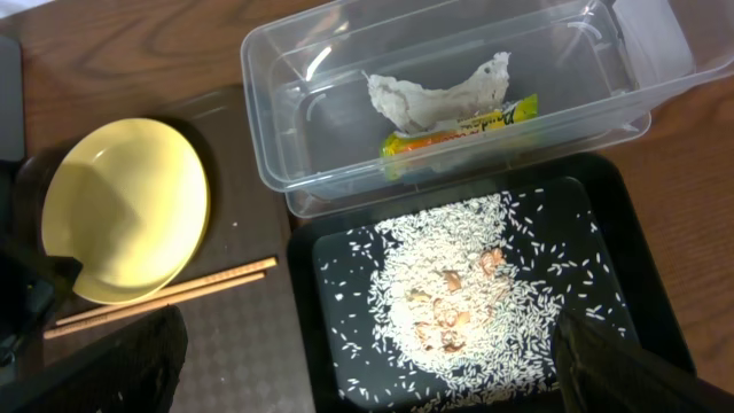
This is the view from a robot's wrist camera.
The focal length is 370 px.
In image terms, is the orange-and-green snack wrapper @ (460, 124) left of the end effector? No.
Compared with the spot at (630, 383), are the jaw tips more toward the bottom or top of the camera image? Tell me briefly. The jaw tips are nearer the top of the camera image than the spot at (630, 383).
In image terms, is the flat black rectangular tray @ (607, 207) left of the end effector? No.
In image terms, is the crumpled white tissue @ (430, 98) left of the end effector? No.
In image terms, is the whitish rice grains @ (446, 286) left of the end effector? No.
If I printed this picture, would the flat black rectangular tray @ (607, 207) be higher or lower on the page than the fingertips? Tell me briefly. In the picture, the flat black rectangular tray @ (607, 207) appears higher than the fingertips.
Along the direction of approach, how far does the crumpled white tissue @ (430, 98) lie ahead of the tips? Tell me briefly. About 26.9 centimeters along the axis.
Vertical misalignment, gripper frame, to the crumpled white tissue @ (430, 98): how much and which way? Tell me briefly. 2.0 centimeters up in the tool frame.
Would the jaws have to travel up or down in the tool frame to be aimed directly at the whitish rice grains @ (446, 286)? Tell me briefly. Move down.
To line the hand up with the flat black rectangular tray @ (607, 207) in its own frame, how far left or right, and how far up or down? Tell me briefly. The gripper should go 19.9 centimeters right and 5.6 centimeters down.
